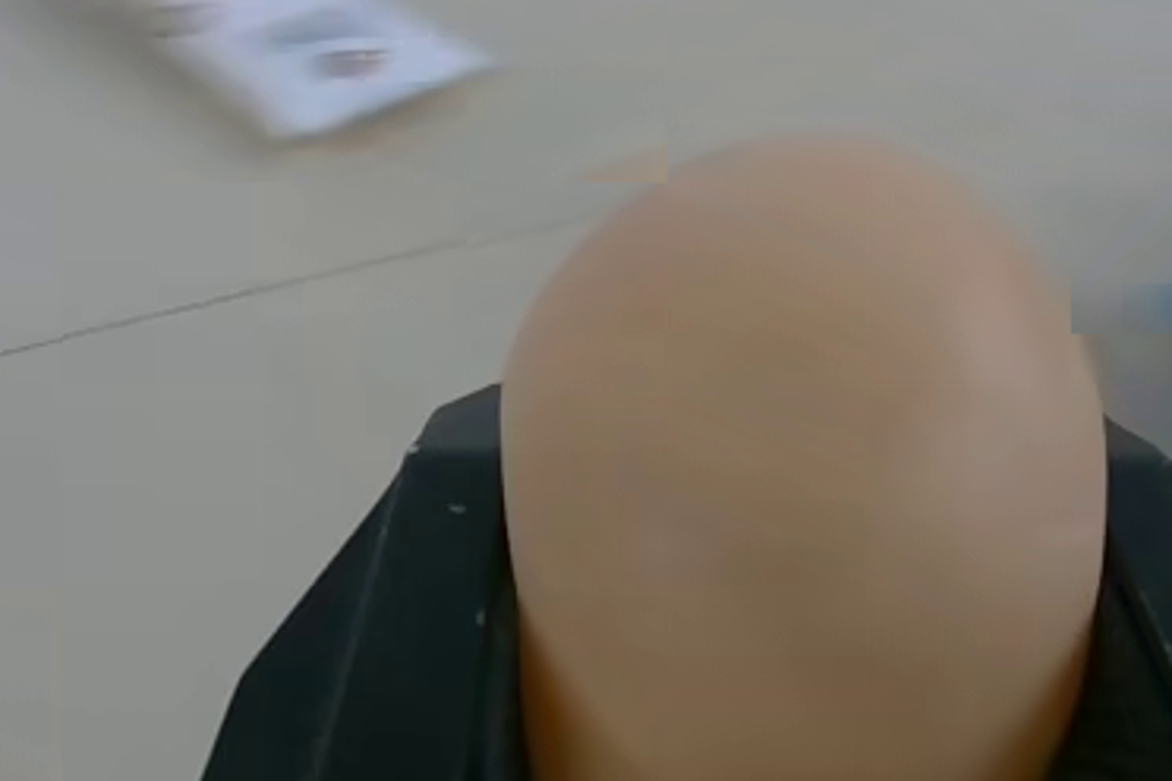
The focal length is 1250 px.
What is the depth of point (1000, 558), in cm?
6.4
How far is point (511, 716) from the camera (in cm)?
6.5
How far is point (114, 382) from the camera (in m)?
0.219
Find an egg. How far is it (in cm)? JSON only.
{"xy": [798, 508], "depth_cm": 6.2}
